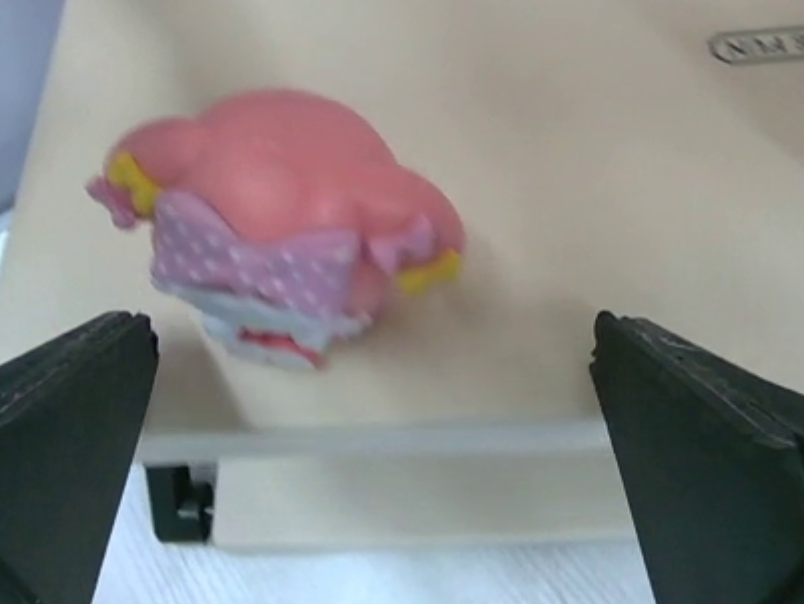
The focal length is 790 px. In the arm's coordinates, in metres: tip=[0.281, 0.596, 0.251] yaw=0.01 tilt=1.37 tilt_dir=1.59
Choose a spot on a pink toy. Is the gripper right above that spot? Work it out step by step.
Pink toy: at (283, 207)
Where the gripper would land: (359, 293)
Offset right in the picture ≈ -0.008 m
Offset up in the picture ≈ -0.003 m
Picture right, in the arm's axes = (cos(yaw), sin(yaw)) = (cos(0.01), sin(0.01)) = (1.000, 0.010)
Picture up, in the arm's axes = (-sin(yaw), cos(yaw)) = (-0.010, 1.000)
Move = offset right × picture right + offset up × picture up = -0.008 × (1.000, 0.010) + (-0.003) × (-0.010, 1.000) = (-0.008, -0.003) m
Target = tip + move = (0.281, 0.596) + (-0.008, -0.003) = (0.273, 0.593) m
Distance to move = √((-0.008)² + (-0.003)²) = 0.009 m
Lined up (within 0.02 m)? 0.009 < 0.02, so yes
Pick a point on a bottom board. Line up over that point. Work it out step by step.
Bottom board: at (416, 498)
Where the gripper would land: (359, 293)
Offset right in the picture ≈ 0.009 m
Offset up in the picture ≈ -0.008 m
Picture right, in the arm's axes = (cos(yaw), sin(yaw)) = (cos(0.01), sin(0.01)) = (1.000, 0.010)
Picture up, in the arm's axes = (-sin(yaw), cos(yaw)) = (-0.010, 1.000)
Move = offset right × picture right + offset up × picture up = 0.009 × (1.000, 0.010) + (-0.008) × (-0.010, 1.000) = (0.009, -0.008) m
Target = tip + move = (0.281, 0.596) + (0.009, -0.008) = (0.290, 0.588) m
Distance to move = √(0.009² + (-0.008)²) = 0.012 m
Already lined up (within 0.02 m)? 0.012 < 0.02, so yes
